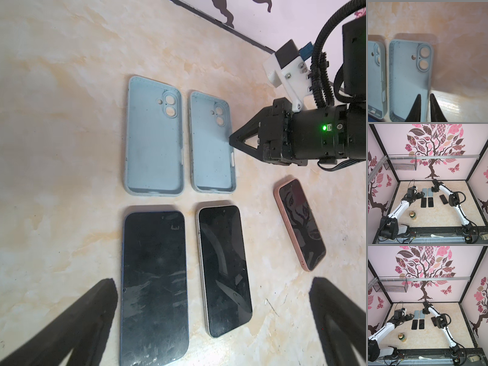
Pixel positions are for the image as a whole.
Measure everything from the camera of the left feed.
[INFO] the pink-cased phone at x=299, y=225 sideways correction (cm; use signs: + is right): 16.2
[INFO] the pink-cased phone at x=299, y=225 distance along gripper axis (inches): 9.1
